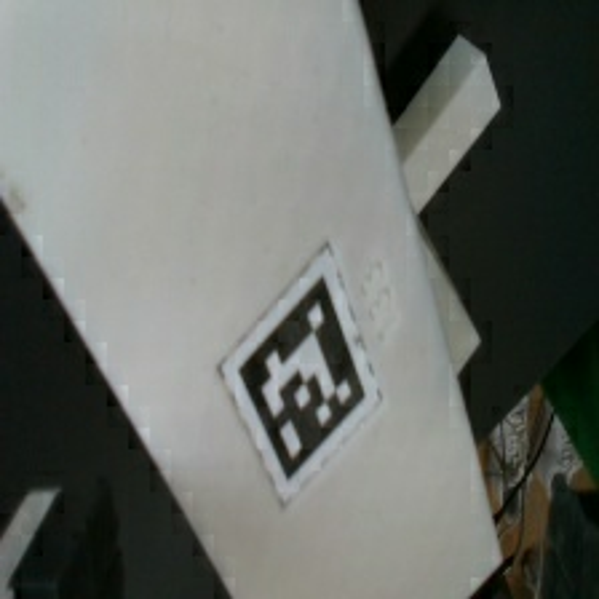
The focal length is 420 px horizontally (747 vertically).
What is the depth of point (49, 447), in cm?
28.0
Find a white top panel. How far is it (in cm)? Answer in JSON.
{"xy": [188, 242], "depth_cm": 7.3}
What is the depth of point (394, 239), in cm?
8.2
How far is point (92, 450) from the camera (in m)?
0.286
